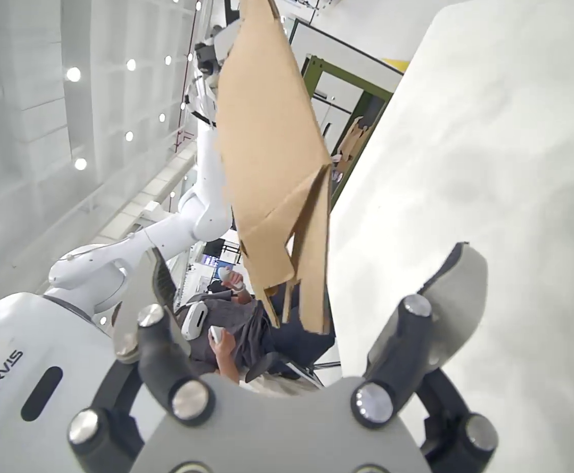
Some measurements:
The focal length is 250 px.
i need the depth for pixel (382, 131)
About 506 mm
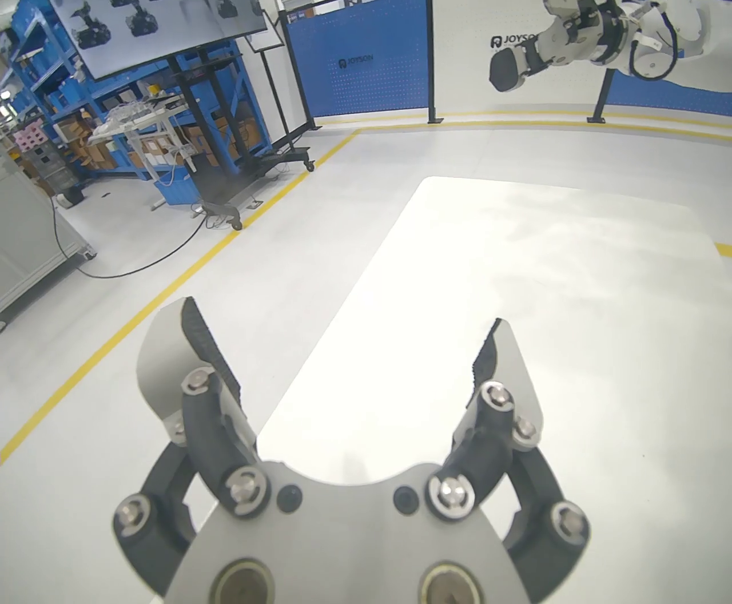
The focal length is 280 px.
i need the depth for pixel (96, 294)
About 1850 mm
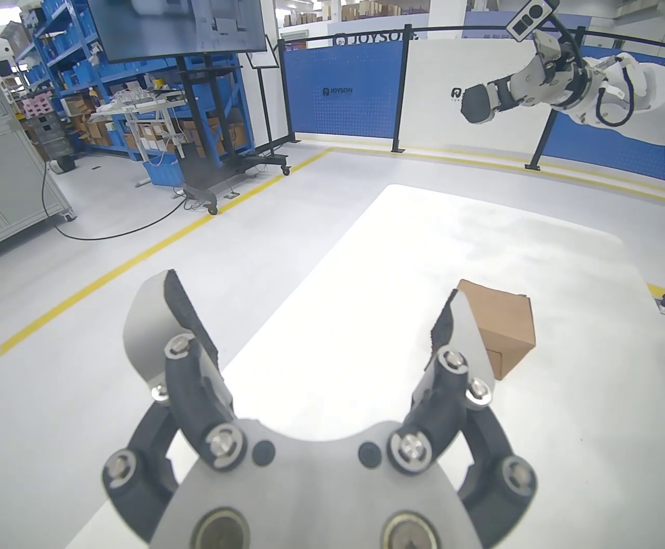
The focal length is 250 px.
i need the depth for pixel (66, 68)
About 2919 mm
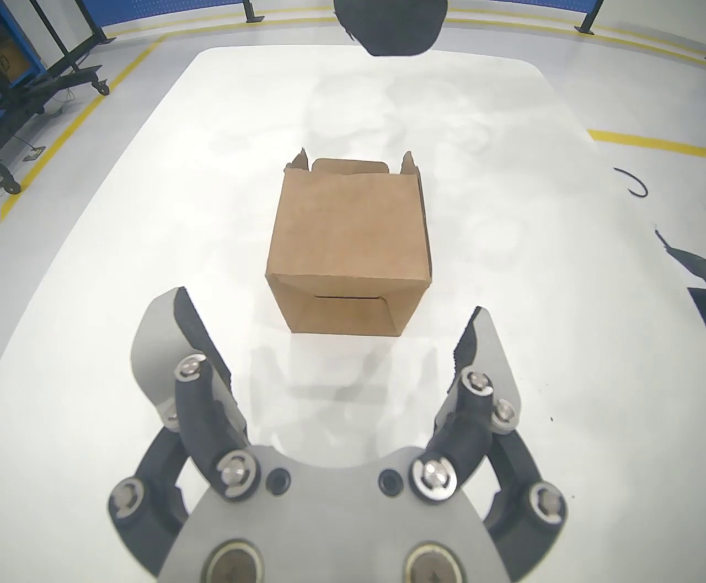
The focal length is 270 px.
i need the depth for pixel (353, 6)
About 127 mm
